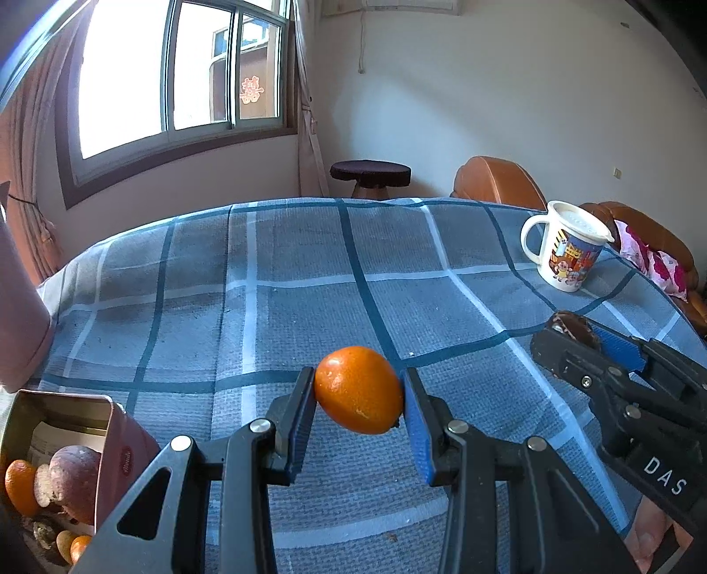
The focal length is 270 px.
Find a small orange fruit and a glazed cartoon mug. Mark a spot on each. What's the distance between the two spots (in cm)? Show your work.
Small orange fruit: pixel (357, 385), depth ≈ 10.1 cm
Glazed cartoon mug: pixel (575, 238), depth ≈ 23.5 cm
Offset across the image ≈ 27.9 cm
Depth offset = 23.5 - 10.1 = 13.4 cm
Total distance = √(offset across the image² + depth offset²) = √(27.9² + 13.4²) = 31.0 cm
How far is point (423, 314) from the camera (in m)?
0.237
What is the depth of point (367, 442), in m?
0.143
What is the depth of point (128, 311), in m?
0.210
